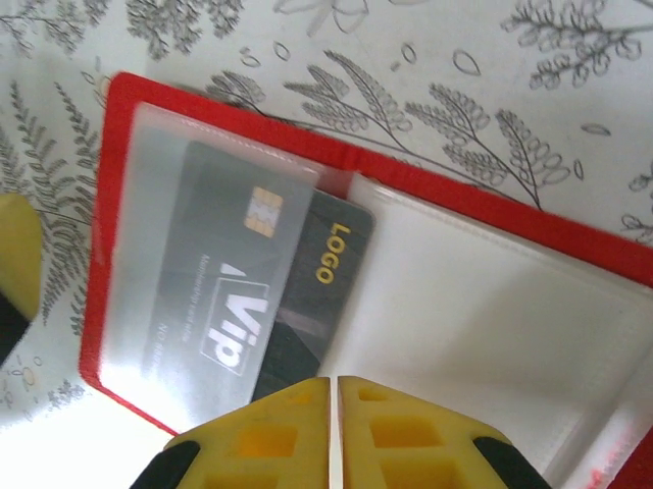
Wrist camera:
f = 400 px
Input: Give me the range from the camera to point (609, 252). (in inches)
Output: 3.1 in
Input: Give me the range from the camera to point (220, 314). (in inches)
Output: 4.8 in
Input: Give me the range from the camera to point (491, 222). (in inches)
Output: 3.4 in
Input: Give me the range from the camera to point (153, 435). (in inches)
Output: 6.0 in
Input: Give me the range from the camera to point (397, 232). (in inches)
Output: 3.7 in
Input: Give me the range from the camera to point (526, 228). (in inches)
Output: 3.3 in
